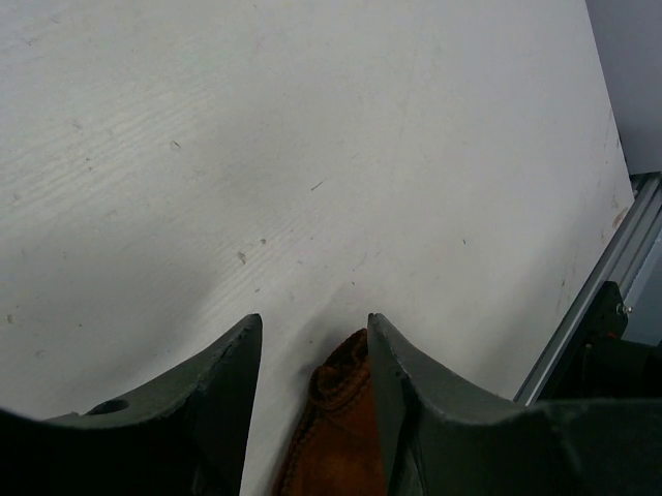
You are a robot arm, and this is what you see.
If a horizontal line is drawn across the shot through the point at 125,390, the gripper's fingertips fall above it.
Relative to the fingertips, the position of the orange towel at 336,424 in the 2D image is lower.
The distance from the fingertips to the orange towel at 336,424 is 115 millimetres.
